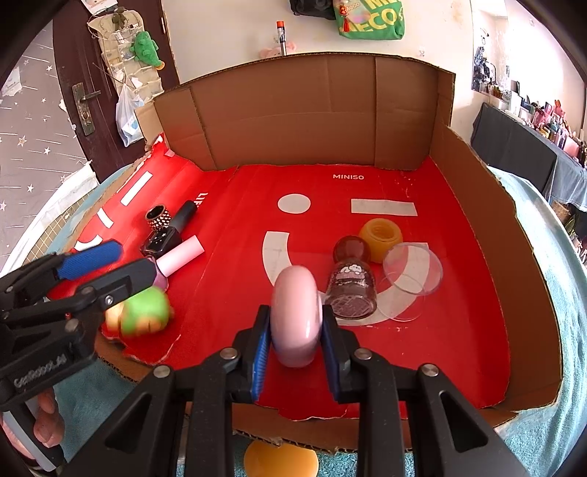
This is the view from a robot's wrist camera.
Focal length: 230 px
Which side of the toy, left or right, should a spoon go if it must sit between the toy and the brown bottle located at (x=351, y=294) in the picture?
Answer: right
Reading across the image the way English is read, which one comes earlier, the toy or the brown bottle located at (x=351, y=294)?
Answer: the toy
